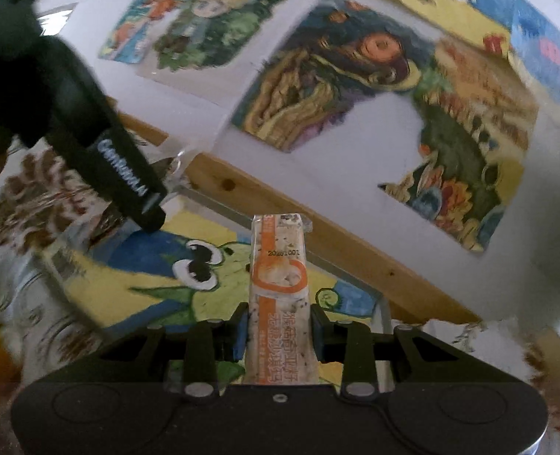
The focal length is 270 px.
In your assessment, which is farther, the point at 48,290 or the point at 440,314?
the point at 440,314

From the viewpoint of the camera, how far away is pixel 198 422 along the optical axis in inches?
1.65

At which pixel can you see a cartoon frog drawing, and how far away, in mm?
(200, 270), 301 mm

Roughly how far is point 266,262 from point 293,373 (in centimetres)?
6.2

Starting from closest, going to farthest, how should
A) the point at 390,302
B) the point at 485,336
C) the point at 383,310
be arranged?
1. the point at 485,336
2. the point at 383,310
3. the point at 390,302

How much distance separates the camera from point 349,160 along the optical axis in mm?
437

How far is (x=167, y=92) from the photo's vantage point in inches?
19.63

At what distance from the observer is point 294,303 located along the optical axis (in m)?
0.129

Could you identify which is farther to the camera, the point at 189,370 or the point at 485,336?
the point at 485,336

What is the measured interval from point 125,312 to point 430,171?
0.470 meters

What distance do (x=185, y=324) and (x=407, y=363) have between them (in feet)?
0.703

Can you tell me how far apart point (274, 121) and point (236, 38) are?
0.215m

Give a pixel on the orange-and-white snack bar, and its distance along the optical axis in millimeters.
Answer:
(279,285), 136 millimeters

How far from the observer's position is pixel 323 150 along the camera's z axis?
0.445 m

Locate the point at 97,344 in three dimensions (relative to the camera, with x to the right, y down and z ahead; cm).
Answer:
(-15.3, 9.5, 17.7)

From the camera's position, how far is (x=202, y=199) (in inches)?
15.12

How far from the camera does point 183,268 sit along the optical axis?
29.2 centimetres

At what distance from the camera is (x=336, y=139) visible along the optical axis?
0.439 meters

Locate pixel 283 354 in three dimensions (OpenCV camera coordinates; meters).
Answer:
(0.001, 0.054, 0.109)

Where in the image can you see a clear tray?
[384, 307]
